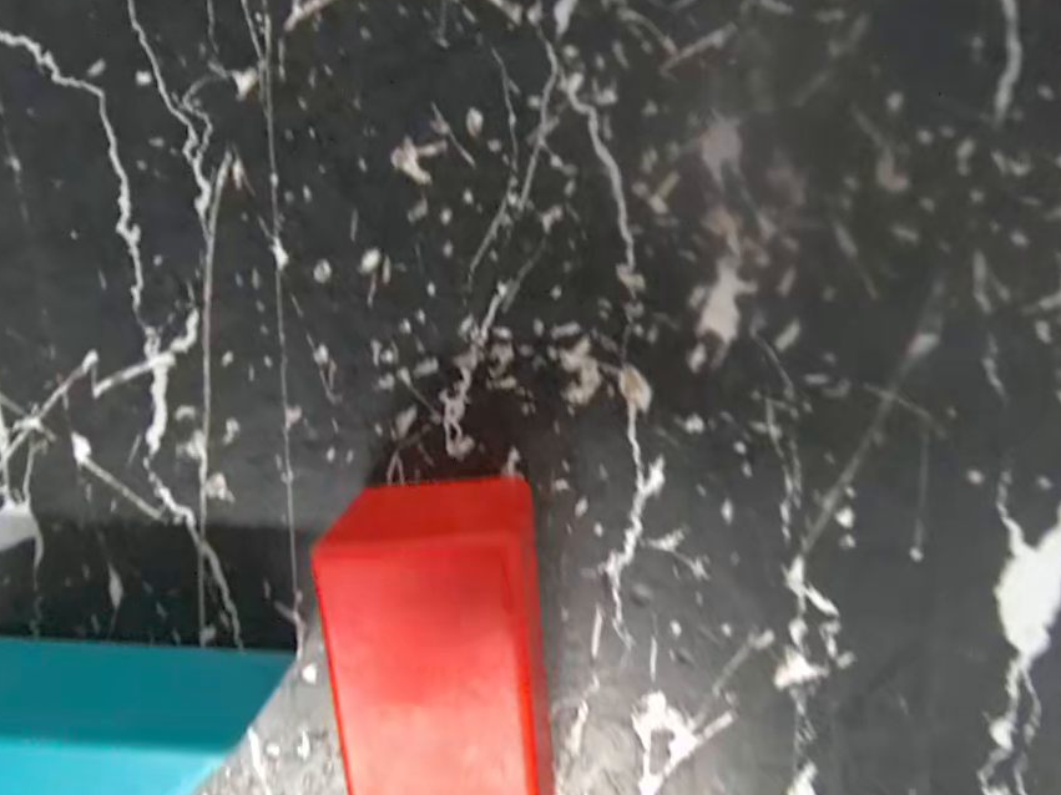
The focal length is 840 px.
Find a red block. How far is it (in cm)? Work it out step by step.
Location: (440, 705)
Edge pixels: (334, 711), (546, 696)
Apparent span = sqrt((546 - 334)**2 + (711 - 696)**2) = 213 px
Physical span ~ 3.0 cm
Distance from the camera = focal length * physical span / apparent span = 840 * 3.0 / 213 = 11.8 cm
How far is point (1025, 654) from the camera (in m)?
0.14
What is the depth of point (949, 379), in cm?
13.4
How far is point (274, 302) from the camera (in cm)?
13.5
